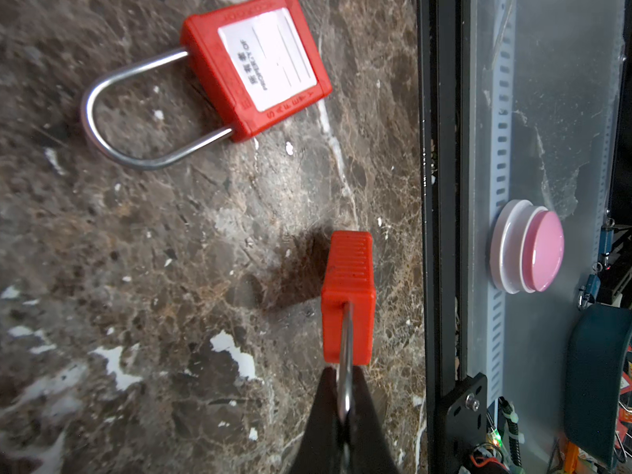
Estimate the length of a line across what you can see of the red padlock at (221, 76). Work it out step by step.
Real span ≈ 8.6 cm
Endpoints: (85, 130), (313, 40)
Span in the image = √((313 - 85)² + (130 - 40)²) = 245 px
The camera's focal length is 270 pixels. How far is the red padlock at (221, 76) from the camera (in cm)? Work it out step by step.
Depth = focal length · real span / span in the image = 270 · 8.6 / 245 = 9.5 cm
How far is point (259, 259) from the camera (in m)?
0.127
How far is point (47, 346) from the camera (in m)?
0.089
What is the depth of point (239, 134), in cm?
10.5
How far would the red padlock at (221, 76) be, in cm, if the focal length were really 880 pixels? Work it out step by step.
Depth = focal length · real span / span in the image = 880 · 8.6 / 245 = 30.9 cm
